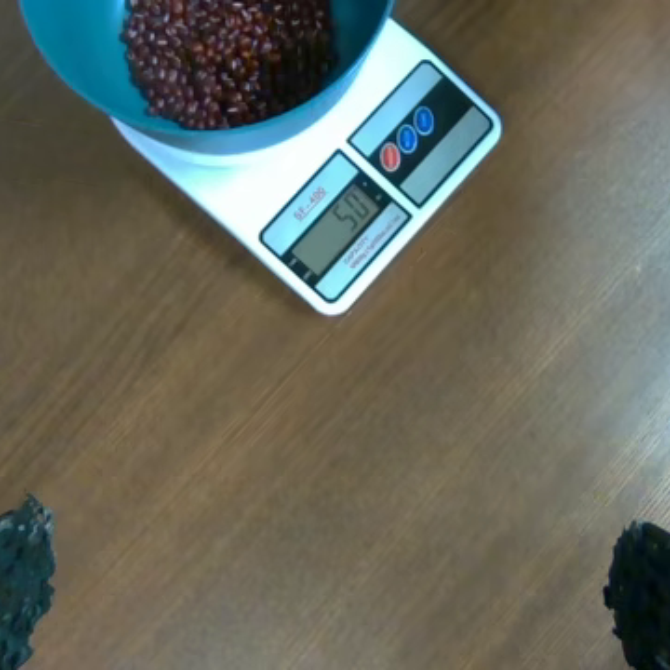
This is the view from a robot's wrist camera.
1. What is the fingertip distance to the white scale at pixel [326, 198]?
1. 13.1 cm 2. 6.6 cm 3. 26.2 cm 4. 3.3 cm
3
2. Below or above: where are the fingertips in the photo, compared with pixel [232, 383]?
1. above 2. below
2
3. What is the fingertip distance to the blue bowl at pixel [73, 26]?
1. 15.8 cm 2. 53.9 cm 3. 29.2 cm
3
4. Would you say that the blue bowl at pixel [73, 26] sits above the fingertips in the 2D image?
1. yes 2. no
1
